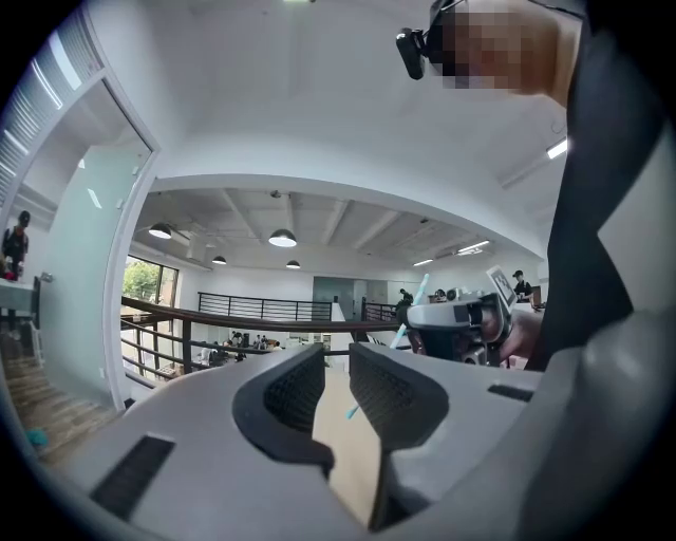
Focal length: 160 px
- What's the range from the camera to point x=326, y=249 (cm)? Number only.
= 722.9
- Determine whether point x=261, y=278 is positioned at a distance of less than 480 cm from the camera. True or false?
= False
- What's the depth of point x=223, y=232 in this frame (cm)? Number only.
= 518.1
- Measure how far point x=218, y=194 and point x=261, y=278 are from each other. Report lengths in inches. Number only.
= 159.7
